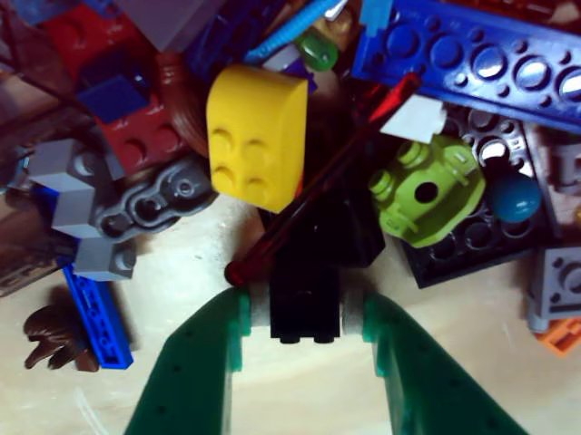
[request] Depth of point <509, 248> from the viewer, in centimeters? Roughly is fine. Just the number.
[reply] 11
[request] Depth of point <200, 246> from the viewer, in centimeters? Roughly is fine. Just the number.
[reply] 14
